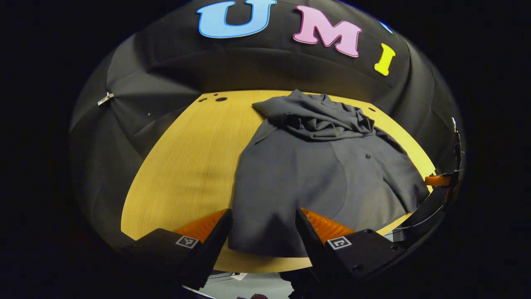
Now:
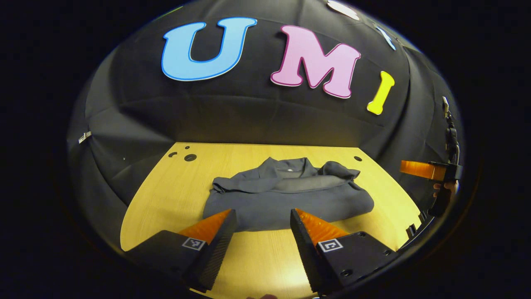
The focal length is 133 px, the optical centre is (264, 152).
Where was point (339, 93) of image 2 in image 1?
[349, 52]
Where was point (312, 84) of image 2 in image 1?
[325, 43]
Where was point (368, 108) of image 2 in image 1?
[375, 68]
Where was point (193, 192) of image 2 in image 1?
[232, 118]
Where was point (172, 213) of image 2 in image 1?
[211, 132]
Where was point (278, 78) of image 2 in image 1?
[298, 37]
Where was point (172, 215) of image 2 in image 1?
[212, 134]
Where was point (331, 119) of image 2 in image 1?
[344, 72]
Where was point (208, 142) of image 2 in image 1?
[237, 90]
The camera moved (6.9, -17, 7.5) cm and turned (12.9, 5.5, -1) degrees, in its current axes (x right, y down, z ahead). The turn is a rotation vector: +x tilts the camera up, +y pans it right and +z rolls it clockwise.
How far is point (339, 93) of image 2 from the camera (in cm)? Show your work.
In image 1: (349, 52)
Lens distortion: too large to triangulate
Depth ≈ 43.8 cm
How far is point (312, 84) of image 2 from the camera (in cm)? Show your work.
In image 1: (325, 43)
Lens distortion: too large to triangulate
Depth ≈ 41.1 cm
